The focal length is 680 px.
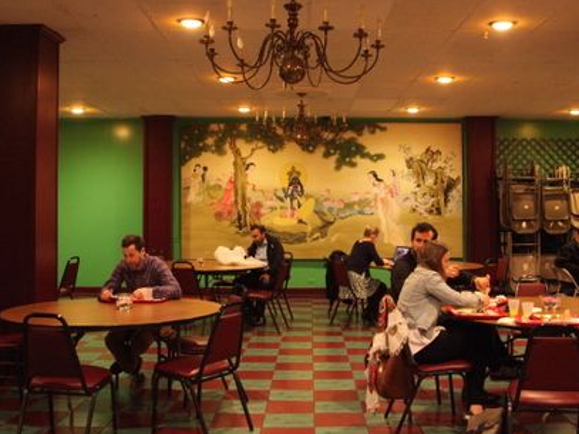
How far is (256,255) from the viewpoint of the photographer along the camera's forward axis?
9.17m

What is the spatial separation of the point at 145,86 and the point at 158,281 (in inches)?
149

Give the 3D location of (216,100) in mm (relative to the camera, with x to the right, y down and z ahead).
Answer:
(-1008, -1631, 9586)

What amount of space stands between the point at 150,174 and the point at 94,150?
4.17 ft

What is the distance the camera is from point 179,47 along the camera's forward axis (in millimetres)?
6457

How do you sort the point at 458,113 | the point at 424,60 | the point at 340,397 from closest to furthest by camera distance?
the point at 340,397 → the point at 424,60 → the point at 458,113

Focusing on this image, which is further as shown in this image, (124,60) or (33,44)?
(124,60)

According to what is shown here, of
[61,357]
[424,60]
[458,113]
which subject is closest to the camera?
[61,357]

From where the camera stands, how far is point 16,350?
5.54 m

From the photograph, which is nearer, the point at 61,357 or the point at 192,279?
the point at 61,357

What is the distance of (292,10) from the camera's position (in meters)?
4.04

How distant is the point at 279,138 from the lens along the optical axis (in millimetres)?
11560

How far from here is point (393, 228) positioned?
11468mm

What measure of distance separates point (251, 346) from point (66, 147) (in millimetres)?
6205

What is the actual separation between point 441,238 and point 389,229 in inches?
35.7

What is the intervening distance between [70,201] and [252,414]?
796 cm

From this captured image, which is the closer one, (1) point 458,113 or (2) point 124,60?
(2) point 124,60

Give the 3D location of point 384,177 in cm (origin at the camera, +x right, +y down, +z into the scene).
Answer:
(161, -67, 1144)

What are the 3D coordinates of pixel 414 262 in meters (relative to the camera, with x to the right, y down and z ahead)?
(1.09, 0.40, 5.89)

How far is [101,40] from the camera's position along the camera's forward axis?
20.4 feet

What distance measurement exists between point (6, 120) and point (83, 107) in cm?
478

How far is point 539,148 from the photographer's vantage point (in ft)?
37.8

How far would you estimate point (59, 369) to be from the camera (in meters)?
4.01
